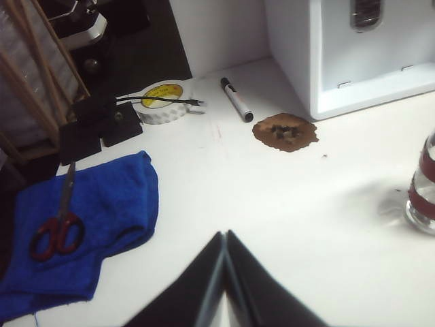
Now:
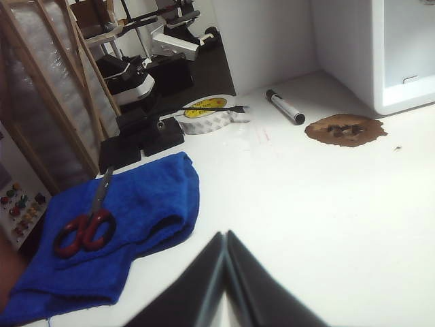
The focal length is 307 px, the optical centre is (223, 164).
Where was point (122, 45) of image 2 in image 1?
out of view
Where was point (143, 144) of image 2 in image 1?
[102, 134]
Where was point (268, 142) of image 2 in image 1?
[220, 140]
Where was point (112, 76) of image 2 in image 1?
[59, 17]
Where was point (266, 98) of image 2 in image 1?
[221, 86]
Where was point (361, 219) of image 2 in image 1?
[288, 224]
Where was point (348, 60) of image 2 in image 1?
[292, 62]
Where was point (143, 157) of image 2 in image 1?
[104, 148]
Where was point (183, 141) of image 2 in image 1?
[141, 131]
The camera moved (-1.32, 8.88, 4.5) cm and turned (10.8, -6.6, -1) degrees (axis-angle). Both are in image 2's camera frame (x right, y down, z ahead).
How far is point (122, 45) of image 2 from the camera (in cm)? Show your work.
Same point in image 1: out of view, so can't triangulate
Estimated depth ≈ 433.6 cm
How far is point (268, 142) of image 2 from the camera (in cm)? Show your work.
Same point in image 1: (220, 140)
Lens distortion: small
With the camera's turn undone = (220, 140) rotated by (-10.8, 6.6, 1) degrees = (256, 198)
Shift in y = 198 − 142 = 56 px
Pixels from centre = 198 − 164 = 34 px
Depth = (focal length × move down − pixels from centre × move ahead) ÷ shift = (307 × 8.88 − 34 × 4.5) ÷ 56 = (2726.16 − 153) ÷ 56 = 2573.16 ÷ 56 = 45.9 cm
